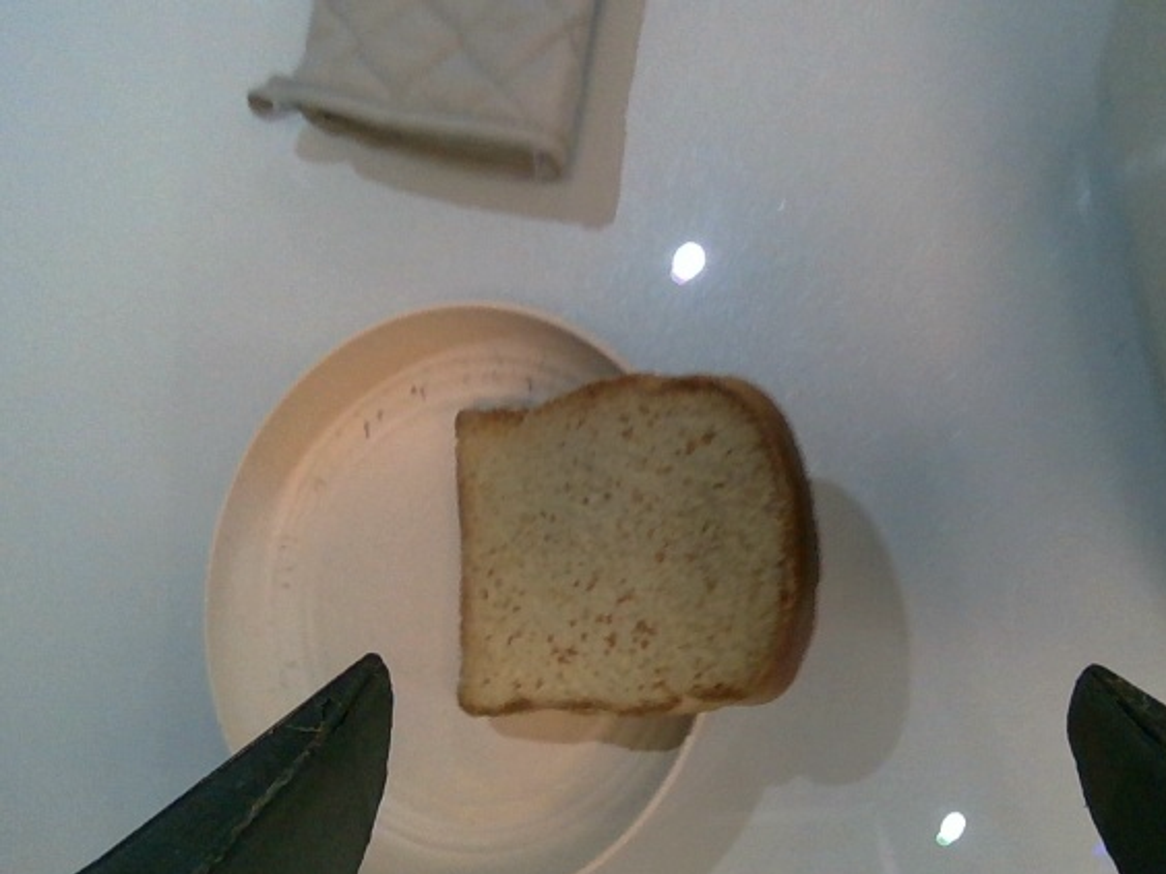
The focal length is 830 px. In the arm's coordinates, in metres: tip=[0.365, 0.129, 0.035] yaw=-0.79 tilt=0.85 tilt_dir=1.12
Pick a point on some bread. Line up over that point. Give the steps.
Bread: at (641, 538)
Where the gripper would land: (885, 718)
Error right in the image ≈ -0.067 m
Error up in the image ≈ 0.053 m
Image right, in the arm's axes = (cos(yaw), sin(yaw)) = (cos(-0.79), sin(-0.79)) = (0.704, -0.710)
Image up, in the arm's axes = (-sin(yaw), cos(yaw)) = (0.710, 0.704)
Move = error right * image right + error up * image up = -0.067 * (0.704, -0.710) + 0.053 * (0.710, 0.704) = (-0.010, 0.085) m
Goal = tip + move = (0.365, 0.129) + (-0.010, 0.085) = (0.355, 0.214) m
Distance to move = sqrt((-0.010)^2 + 0.085^2) = 0.086 m
Lined up to begin with (within 0.02 m)? 0.086 >= 0.02, so no
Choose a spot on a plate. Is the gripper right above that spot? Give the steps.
Plate: at (333, 569)
Where the gripper would land: (885, 718)
Error right in the image ≈ -0.219 m
Error up in the image ≈ 0.057 m
Image right, in the arm's axes = (cos(yaw), sin(yaw)) = (cos(-0.79), sin(-0.79)) = (0.704, -0.710)
Image up, in the arm's axes = (-sin(yaw), cos(yaw)) = (0.710, 0.704)
Move = error right * image right + error up * image up = -0.219 * (0.704, -0.710) + 0.057 * (0.710, 0.704) = (-0.114, 0.196) m
Goal = tip + move = (0.365, 0.129) + (-0.114, 0.196) = (0.251, 0.325) m
Distance to move = sqrt((-0.114)^2 + 0.196^2) = 0.227 m
Lined up (within 0.02 m)? 0.227 >= 0.02, so no
